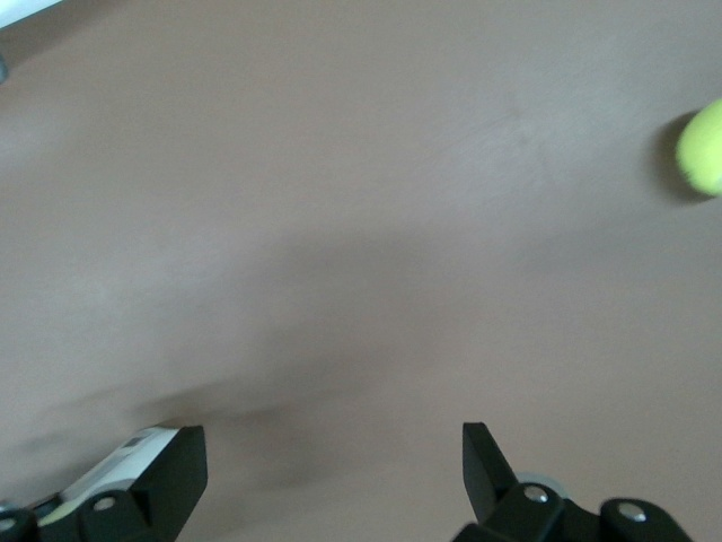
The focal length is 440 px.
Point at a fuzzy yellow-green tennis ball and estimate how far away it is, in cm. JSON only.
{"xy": [701, 140], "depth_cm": 29.4}
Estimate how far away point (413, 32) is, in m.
0.340
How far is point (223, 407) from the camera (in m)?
0.407
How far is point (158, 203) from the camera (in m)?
0.384
